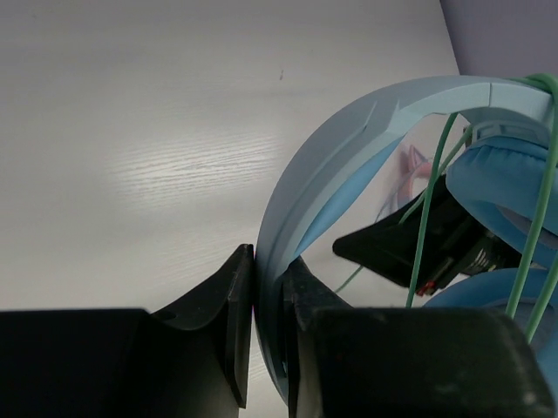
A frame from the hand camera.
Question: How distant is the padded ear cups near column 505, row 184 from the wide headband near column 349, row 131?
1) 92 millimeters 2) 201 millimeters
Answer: 1

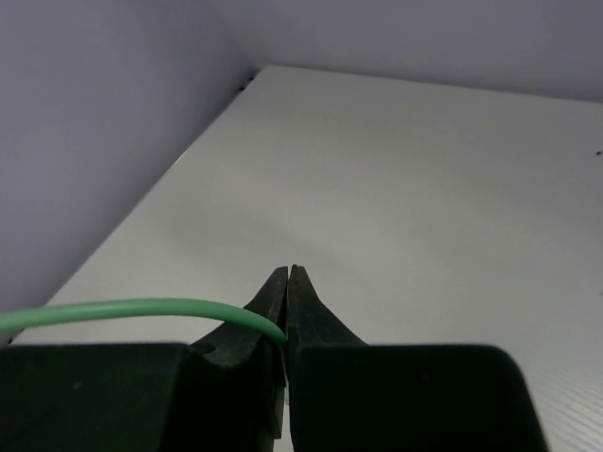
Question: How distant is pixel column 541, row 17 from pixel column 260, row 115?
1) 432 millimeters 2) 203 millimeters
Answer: 1

